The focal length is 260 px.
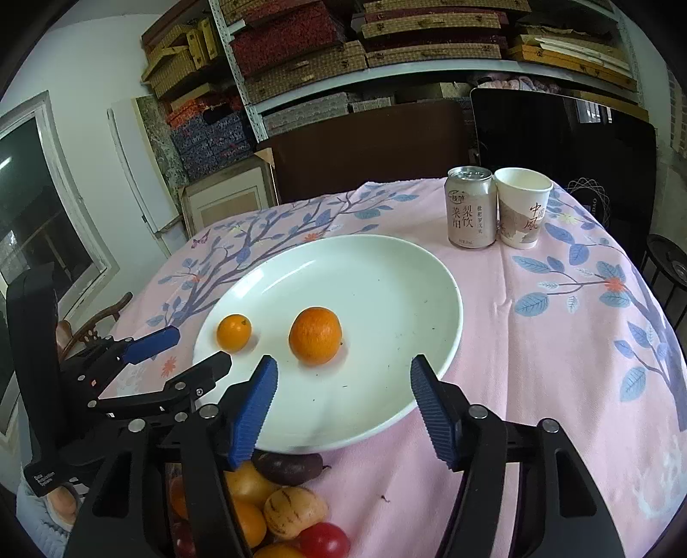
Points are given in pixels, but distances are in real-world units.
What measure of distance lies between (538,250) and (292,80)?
1.085 metres

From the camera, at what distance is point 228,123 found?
105.5 cm

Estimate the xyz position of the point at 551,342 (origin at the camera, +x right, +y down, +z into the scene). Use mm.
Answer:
(172, 41, 168)

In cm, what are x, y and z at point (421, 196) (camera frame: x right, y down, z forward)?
(13.2, -16.8, 42.5)

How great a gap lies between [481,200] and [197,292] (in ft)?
1.417

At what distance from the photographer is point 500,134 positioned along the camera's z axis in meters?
0.688

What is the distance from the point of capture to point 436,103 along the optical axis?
2.500 feet

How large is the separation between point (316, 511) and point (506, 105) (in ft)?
3.560

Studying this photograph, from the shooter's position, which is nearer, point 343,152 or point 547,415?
point 547,415

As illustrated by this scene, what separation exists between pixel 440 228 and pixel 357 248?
0.128 m

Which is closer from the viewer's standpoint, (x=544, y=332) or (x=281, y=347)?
(x=544, y=332)

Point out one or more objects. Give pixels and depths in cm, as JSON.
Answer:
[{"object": "paper cup", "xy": [523, 206], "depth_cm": 22.6}, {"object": "drink can", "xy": [470, 206], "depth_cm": 25.8}]

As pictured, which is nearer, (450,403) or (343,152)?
(450,403)

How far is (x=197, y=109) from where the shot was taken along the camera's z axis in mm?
1031

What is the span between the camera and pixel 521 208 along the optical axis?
230 millimetres

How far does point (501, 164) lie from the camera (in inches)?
29.79

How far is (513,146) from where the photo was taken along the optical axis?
69.5 centimetres

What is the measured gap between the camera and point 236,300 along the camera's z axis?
0.295m
